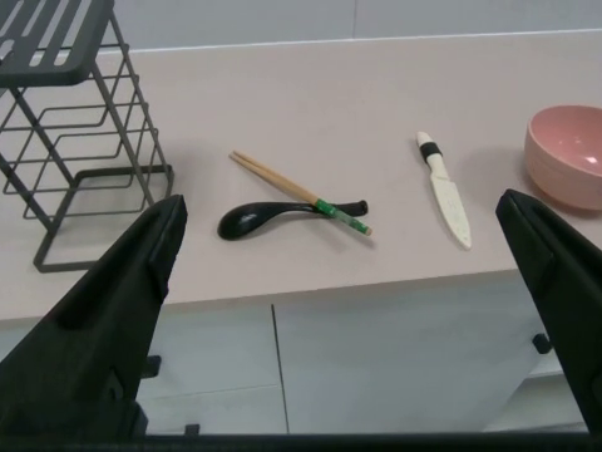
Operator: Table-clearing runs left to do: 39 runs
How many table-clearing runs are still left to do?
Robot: 39 runs
Operator: Does the spoon at pixel (267, 216) lie farther from the camera than the spot at (418, 353)? Answer yes or no.
Robot: No
Operator: How much depth separates the spot at (467, 268) from the bowl at pixel (600, 153)? Round it. Tell me briefly.
Robot: Around 9 centimeters deeper.
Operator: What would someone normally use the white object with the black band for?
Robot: It looks like a knife, which is normally used for cutting or spreading food.
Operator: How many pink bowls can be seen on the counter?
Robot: There is one pink bowl.
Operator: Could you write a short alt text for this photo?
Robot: A robot gripper's view of a pale countertop with a few eating utensils, a pink bowl and a dark wire rack.
